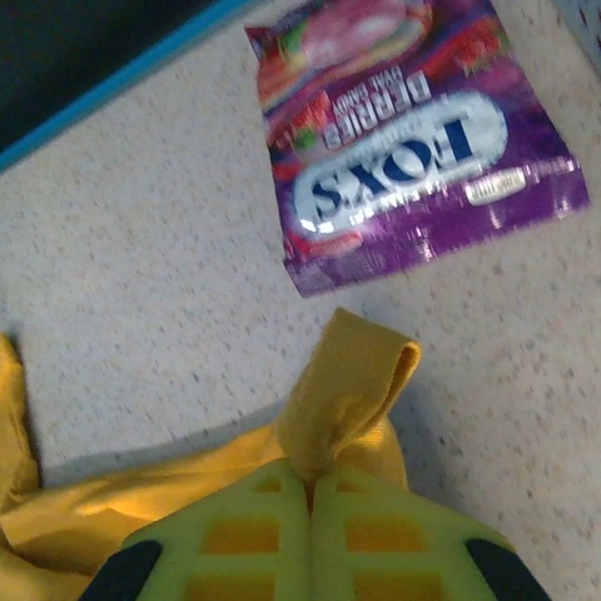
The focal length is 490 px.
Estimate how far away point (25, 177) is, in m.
0.40
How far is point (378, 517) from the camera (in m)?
0.07
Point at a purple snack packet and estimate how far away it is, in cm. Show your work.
Location: (416, 147)
Edges: (270, 159), (528, 86)
Span in the image = sqrt((528 - 270)**2 + (159 - 86)**2) = 268 px
Physical span ~ 12.1 cm
Distance from the camera = focal length * physical span / span in the image = 490 * 12.1 / 268 = 22.1 cm
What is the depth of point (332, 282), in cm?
24.7
